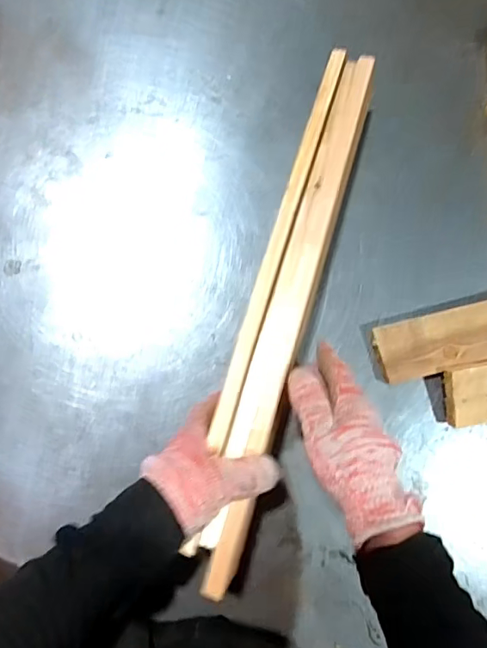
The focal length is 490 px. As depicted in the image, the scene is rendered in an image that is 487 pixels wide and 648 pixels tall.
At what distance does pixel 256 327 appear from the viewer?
42.0 cm

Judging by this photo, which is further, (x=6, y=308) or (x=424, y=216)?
(x=424, y=216)

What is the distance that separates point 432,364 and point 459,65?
13.42 inches

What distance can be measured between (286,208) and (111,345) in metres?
0.221

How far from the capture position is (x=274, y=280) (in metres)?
0.429

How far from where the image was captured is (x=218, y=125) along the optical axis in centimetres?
52.3

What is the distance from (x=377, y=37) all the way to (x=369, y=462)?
1.509 ft

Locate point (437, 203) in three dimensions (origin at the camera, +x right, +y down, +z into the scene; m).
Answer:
(0.216, -0.134, 0.542)

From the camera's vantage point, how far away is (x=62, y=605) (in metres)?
0.314

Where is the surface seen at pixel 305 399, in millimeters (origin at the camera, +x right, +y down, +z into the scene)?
(49, 59, 383)

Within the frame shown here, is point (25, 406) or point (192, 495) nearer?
point (192, 495)

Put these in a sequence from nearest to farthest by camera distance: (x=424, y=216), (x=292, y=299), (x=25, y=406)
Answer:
(x=292, y=299)
(x=25, y=406)
(x=424, y=216)

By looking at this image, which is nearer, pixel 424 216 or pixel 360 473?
pixel 360 473

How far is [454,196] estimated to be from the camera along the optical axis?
0.544 m

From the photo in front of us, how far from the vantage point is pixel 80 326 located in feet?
1.616

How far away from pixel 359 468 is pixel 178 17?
500 millimetres

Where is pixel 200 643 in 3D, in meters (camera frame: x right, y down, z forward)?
(-0.029, 0.219, 0.334)

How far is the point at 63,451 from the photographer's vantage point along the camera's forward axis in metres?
0.475

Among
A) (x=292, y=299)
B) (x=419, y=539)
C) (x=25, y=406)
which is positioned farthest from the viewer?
(x=25, y=406)

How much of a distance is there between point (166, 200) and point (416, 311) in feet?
0.951

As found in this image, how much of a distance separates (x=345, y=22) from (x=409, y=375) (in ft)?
1.288

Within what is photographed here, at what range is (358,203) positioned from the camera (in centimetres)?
52.9

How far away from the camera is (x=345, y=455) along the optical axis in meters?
0.355
